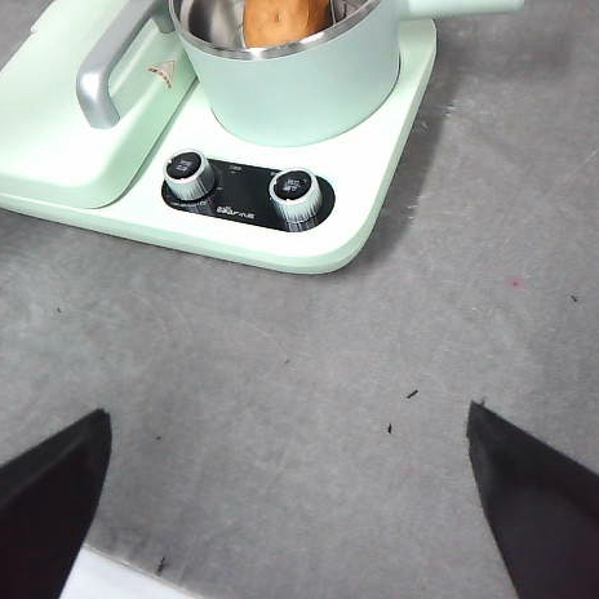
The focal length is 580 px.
The orange-brown potato at (285,10) — how much sideways and how much up or down to line up? Use millimetres. Reply in plain English.
1 millimetre to the left and 103 millimetres up, then it's aligned.
How far must I push the gripper forward so the fingertips line up with the orange-brown potato at (285,10)? Use millimetres. Reply in plain English.
329 millimetres from the fingertips.
